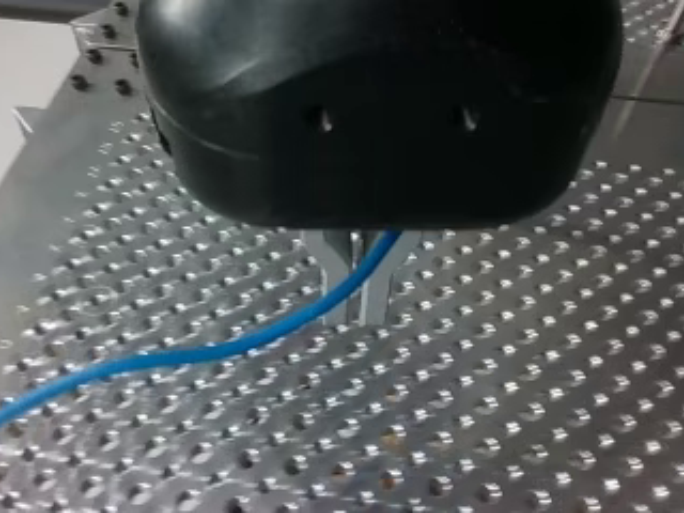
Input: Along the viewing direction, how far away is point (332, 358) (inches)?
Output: 11.9 inches
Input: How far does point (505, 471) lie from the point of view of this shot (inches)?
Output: 10.8 inches
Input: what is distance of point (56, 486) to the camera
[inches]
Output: 10.1 inches
